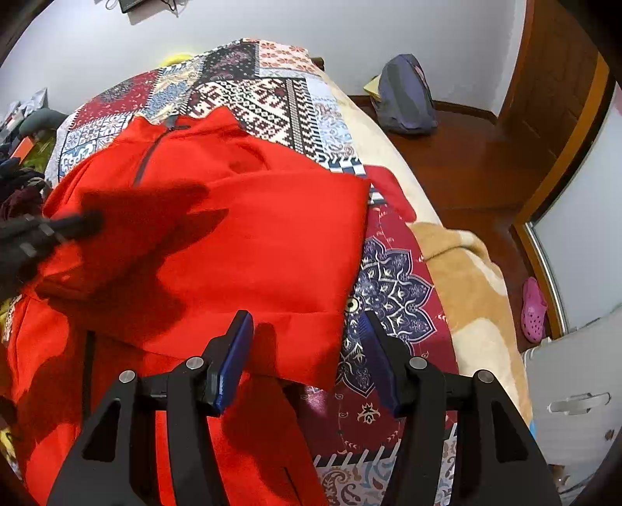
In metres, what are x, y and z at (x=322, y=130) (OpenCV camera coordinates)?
(0.026, -0.185, 0.311)

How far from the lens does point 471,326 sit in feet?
0.456

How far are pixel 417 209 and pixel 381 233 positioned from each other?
11.8 centimetres

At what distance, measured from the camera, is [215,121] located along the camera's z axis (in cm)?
28.3

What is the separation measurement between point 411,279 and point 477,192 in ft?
3.463

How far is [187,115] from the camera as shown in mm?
305

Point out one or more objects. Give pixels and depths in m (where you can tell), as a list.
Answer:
- jacket (241, 233): 0.173 m
- pink shoe (533, 307)
- beige blanket (466, 272): 0.169 m
- grey-blue backpack (406, 97): 0.907 m
- bedspread (388, 295): 0.159 m

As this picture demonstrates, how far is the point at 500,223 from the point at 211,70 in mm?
1153

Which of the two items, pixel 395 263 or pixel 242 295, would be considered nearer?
pixel 242 295

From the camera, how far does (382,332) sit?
93mm

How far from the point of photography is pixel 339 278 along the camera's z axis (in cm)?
16.0

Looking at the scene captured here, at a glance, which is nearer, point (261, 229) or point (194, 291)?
point (194, 291)

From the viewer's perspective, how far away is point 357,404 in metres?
0.127

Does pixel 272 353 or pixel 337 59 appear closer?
pixel 272 353

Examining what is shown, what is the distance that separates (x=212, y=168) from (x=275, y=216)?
0.099 meters

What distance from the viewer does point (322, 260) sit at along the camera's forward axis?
6.47 inches

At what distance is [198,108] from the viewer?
309 mm

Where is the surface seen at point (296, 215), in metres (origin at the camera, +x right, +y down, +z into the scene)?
(-0.006, -0.033, 0.184)
